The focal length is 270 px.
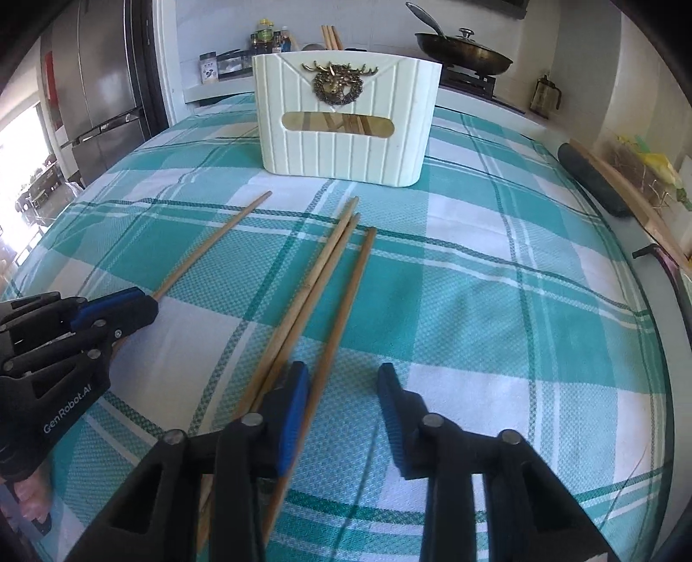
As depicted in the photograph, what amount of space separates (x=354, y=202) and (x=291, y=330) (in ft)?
0.399

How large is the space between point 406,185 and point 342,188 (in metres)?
0.061

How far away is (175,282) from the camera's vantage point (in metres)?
0.155

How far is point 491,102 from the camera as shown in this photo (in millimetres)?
441

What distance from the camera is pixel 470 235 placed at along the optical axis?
19.2 centimetres

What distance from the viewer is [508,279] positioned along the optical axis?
16.6 cm

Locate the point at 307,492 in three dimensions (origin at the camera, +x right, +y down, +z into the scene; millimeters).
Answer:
(-15, 83, 91)

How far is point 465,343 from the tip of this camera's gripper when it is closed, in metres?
0.069

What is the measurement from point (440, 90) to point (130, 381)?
0.705 meters

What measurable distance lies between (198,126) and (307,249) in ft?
1.438

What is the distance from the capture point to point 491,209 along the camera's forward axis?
0.723 feet

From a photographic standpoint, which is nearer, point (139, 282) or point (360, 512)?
point (360, 512)

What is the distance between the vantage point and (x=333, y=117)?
18.1 cm

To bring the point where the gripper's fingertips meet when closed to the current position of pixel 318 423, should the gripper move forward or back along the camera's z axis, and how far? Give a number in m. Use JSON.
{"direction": "back", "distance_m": 0.019}

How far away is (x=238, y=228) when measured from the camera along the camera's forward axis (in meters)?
0.188

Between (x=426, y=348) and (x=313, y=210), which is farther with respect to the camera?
(x=313, y=210)

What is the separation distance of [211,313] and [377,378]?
100 mm

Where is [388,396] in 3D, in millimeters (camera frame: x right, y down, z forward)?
(18, 37, 95)

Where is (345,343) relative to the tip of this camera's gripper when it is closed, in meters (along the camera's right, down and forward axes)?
(0.001, -0.014, 0.006)

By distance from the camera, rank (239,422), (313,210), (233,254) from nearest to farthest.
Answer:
(239,422)
(233,254)
(313,210)

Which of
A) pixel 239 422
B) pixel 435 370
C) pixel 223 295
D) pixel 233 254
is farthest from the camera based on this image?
pixel 233 254

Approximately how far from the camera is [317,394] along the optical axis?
0.386 feet

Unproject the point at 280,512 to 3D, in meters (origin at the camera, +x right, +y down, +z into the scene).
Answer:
(-0.026, 0.092, 0.084)

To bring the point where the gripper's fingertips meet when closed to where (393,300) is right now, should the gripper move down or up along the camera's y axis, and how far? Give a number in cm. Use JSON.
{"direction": "up", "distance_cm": 3.6}

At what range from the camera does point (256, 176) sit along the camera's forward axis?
9.26 inches

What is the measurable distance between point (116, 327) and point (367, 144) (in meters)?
0.224

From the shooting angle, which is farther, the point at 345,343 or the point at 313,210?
the point at 313,210
